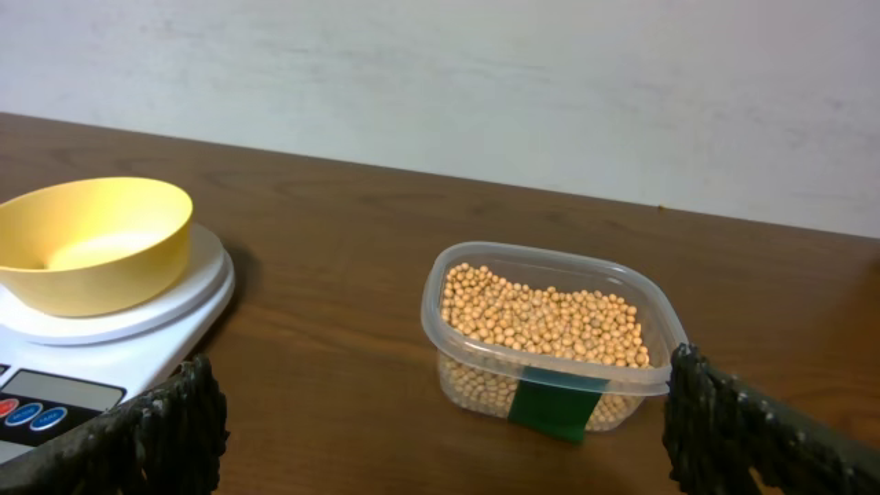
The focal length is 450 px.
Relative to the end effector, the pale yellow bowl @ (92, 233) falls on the left.
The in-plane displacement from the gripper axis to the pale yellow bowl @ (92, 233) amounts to 25.5 cm to the left and 5.6 cm down.
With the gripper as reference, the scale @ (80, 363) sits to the left.
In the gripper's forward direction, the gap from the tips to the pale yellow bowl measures 22.7 cm.
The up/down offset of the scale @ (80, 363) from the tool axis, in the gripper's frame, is 10.0 cm down.
